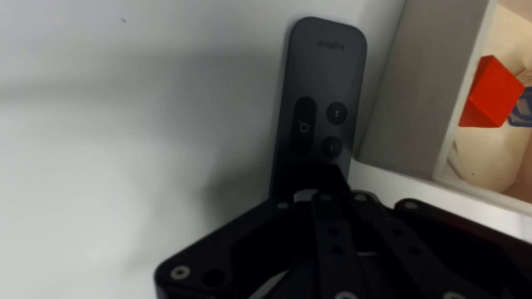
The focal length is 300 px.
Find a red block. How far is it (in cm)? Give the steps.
Position in the image: (497, 88)
Edge pixels: (484, 127), (504, 67)
Span in the image = √((504 - 484)² + (127 - 67)²) = 63 px
Physical span ≈ 3.4 cm
Distance from the camera = focal length · physical span / span in the image = 300 · 3.4 / 63 = 16.2 cm
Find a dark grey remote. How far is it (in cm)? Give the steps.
Position in the image: (327, 48)
Edge pixels: (280, 105), (356, 114)
Span in the image = √((356 - 280)² + (114 - 105)²) = 77 px
Physical span ≈ 4.5 cm
Distance from the camera = focal length · physical span / span in the image = 300 · 4.5 / 77 = 17.5 cm
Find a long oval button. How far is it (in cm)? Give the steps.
Position in the image: (305, 108)
Edge pixels: (299, 154), (307, 96)
Span in the image = √((307 - 299)² + (154 - 96)²) = 59 px
Physical span ≈ 3.2 cm
Distance from the camera = focal length · physical span / span in the image = 300 · 3.2 / 59 = 16.3 cm
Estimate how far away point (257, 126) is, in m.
0.171
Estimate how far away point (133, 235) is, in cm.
16.2
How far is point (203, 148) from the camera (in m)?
0.166
